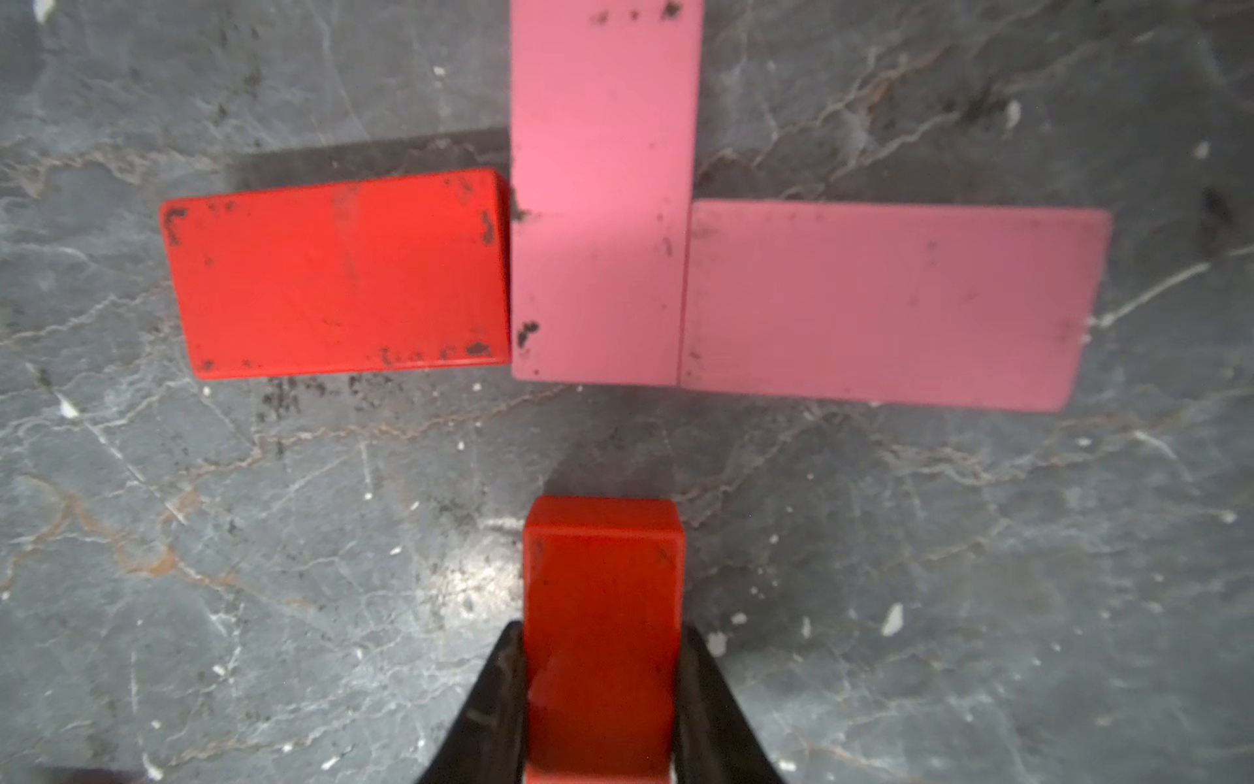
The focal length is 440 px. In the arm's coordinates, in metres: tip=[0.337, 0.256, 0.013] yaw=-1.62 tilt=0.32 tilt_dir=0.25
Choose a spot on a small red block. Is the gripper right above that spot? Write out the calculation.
Small red block: pixel (601, 564)
Spot straight below the gripper: (606, 643)
Offset right in the picture: about 0.000 m
Offset up in the picture: about 0.023 m
Picture right, in the arm's axes = (cos(yaw), sin(yaw)) = (cos(-1.62), sin(-1.62)) = (-0.049, -0.999)
Picture up, in the arm's axes = (-sin(yaw), cos(yaw)) = (0.999, -0.049)
Move = offset right * picture right + offset up * picture up = 0.000 * (-0.049, -0.999) + 0.023 * (0.999, -0.049) = (0.023, -0.001) m
Goal = tip + move = (0.337, 0.256) + (0.023, -0.001) = (0.360, 0.255) m
Distance to move = sqrt(0.023^2 + (-0.001)^2) = 0.023 m
Lined up (within 0.02 m)? 0.023 >= 0.02, so no
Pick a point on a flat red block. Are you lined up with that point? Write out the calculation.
Flat red block: pixel (337, 271)
Spot straight below the gripper: (606, 643)
Offset right in the picture: about -0.046 m
Offset up in the picture: about 0.073 m
Picture right, in the arm's axes = (cos(yaw), sin(yaw)) = (cos(-1.62), sin(-1.62)) = (-0.049, -0.999)
Picture up, in the arm's axes = (-sin(yaw), cos(yaw)) = (0.999, -0.049)
Move = offset right * picture right + offset up * picture up = -0.046 * (-0.049, -0.999) + 0.073 * (0.999, -0.049) = (0.075, 0.042) m
Goal = tip + move = (0.337, 0.256) + (0.075, 0.042) = (0.412, 0.298) m
Distance to move = sqrt(0.075^2 + 0.042^2) = 0.086 m
Lined up (within 0.02 m)? 0.086 >= 0.02, so no
